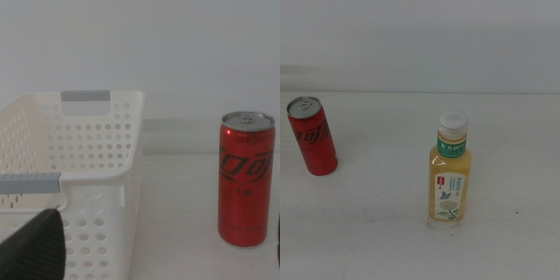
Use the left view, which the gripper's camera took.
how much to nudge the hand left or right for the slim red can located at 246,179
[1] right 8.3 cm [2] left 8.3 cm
1
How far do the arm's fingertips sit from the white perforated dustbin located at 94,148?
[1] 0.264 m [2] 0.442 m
2
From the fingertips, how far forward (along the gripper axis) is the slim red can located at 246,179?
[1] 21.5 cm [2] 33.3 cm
1
